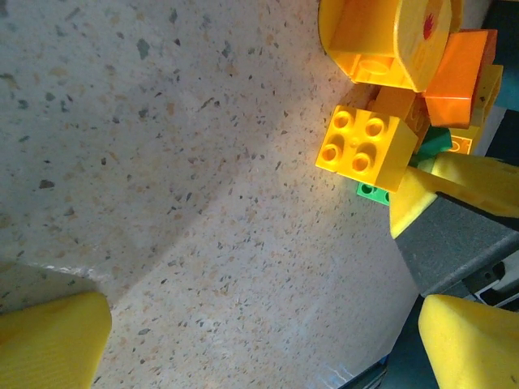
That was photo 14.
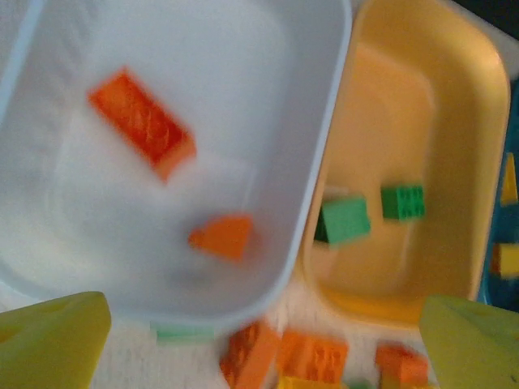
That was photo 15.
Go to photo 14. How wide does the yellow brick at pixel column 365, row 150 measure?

Approx. 0.031 m.

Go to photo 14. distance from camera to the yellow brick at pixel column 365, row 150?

Approx. 0.142 m.

